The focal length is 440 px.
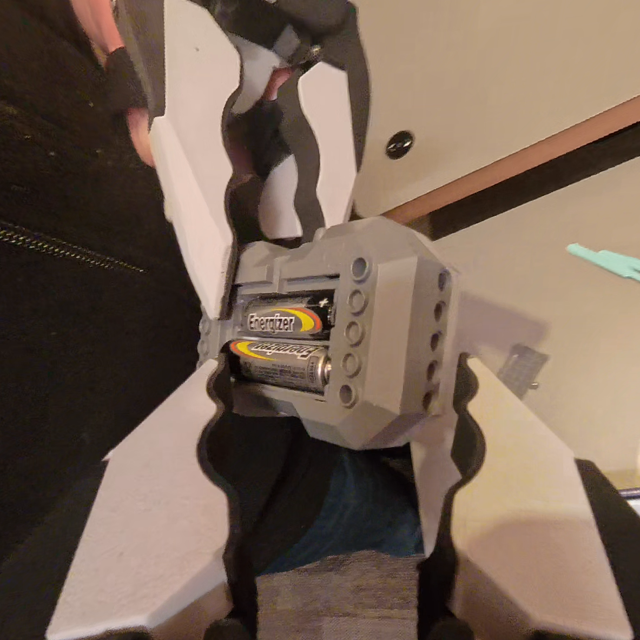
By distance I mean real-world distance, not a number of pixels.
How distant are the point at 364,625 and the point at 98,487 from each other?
1.370 m

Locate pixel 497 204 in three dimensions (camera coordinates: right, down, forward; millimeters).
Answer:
(206, -125, 526)

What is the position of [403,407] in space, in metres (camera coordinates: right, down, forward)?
(0.022, 0.024, 0.110)

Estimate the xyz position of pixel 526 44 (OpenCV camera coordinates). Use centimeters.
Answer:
(20.7, -26.4, 48.0)

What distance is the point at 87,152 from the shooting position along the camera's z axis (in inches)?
8.52

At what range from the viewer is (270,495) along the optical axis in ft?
1.120

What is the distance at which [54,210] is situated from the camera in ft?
0.642

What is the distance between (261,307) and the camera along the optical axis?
15.2 centimetres

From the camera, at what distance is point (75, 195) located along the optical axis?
0.672ft

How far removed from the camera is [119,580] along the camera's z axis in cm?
6.1

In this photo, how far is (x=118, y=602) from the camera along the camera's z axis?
2.27 inches

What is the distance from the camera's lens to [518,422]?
0.095 metres

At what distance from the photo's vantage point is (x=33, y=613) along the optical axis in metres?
0.057
